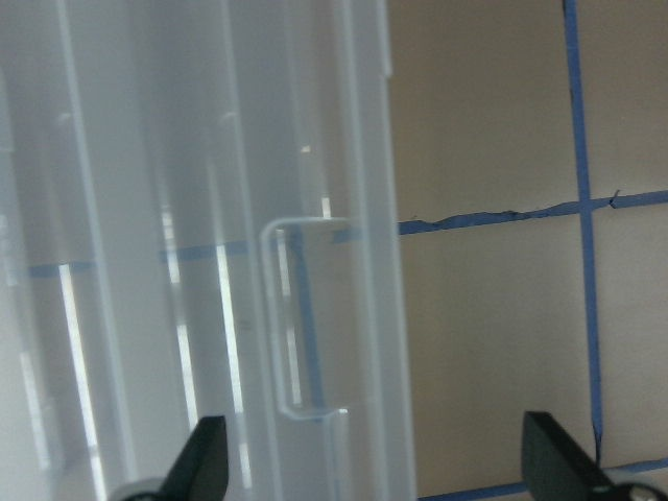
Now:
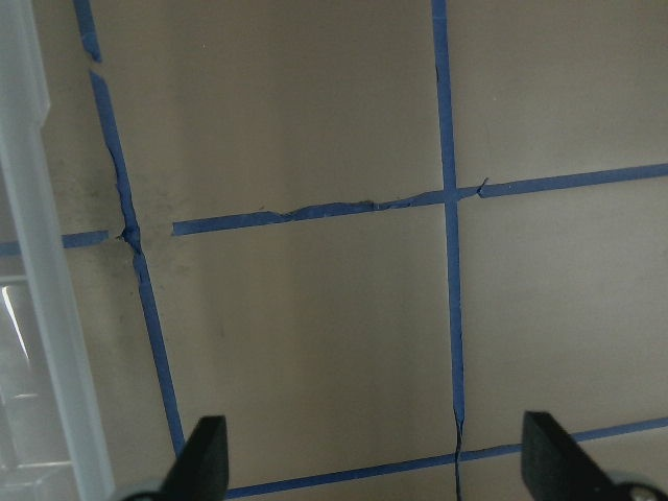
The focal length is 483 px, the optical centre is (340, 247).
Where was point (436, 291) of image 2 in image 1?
[574, 299]
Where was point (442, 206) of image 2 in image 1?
[577, 215]
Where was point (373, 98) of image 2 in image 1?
[515, 118]
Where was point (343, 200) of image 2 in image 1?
[488, 210]
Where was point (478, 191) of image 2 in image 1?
[610, 202]
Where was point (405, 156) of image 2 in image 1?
[544, 169]
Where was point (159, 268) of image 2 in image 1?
[318, 274]
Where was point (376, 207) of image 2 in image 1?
[517, 216]
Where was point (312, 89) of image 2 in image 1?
[462, 110]
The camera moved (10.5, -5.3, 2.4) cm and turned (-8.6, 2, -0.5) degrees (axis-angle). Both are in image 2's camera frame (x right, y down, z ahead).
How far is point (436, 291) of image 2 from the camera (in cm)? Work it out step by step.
Same point in image 1: (574, 299)
Lens distortion: small
Corrected for the turn = (574, 299) rotated by (8.6, -2, 0.5) degrees = (552, 228)
Disparity in x = 552 - 436 = 116 px
Pixels from centre = 552 - 340 = 212 px
Depth = (focal length * move right - pixels from centre * move ahead) / disparity = (483 * 10.5 - 212 * 2.4) / 116 = (5071.5 - 508.8) / 116 = 4562.7 / 116 = 39.3 cm
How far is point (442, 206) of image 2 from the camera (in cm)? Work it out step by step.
Same point in image 1: (577, 215)
Lens distortion: small
Corrected for the turn = (577, 215) rotated by (8.6, -2, 0.5) degrees = (562, 144)
Disparity in x = 562 - 442 = 120 px
Pixels from centre = 562 - 340 = 222 px
Depth = (focal length * move right - pixels from centre * move ahead) / disparity = (483 * 10.5 - 222 * 2.4) / 120 = (5071.5 - 532.8) / 120 = 4538.7 / 120 = 37.8 cm
